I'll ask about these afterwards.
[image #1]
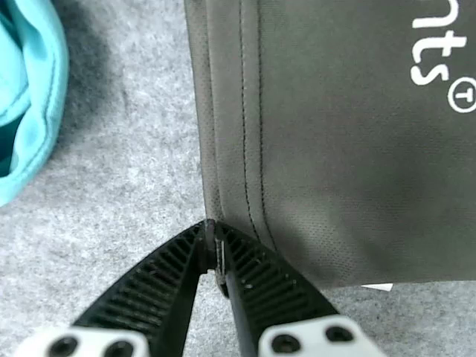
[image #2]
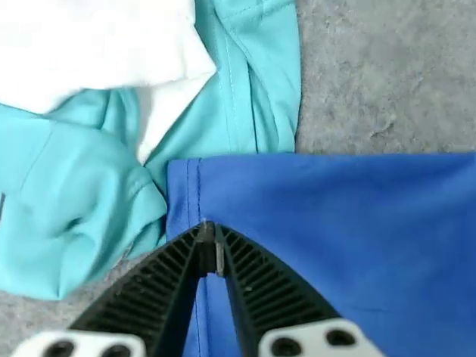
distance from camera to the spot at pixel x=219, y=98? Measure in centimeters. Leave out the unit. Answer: 18.9
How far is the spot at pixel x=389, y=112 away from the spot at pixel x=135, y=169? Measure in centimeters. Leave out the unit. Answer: 14.3
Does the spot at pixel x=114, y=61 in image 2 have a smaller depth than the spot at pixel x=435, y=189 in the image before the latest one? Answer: no
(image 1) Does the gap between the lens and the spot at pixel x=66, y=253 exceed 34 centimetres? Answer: no
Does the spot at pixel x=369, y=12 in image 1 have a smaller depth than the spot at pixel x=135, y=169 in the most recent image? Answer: yes
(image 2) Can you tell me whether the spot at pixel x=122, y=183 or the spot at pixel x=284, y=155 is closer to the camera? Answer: spot at pixel x=122, y=183
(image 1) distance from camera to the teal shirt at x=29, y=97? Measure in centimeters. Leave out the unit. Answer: 11.0
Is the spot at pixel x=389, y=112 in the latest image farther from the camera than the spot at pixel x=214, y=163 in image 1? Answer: yes
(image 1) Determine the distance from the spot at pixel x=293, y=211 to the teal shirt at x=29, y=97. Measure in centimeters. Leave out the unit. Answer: 10.0
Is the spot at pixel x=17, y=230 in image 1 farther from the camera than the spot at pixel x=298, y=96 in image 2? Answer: no
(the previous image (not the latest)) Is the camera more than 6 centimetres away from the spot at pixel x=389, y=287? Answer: yes
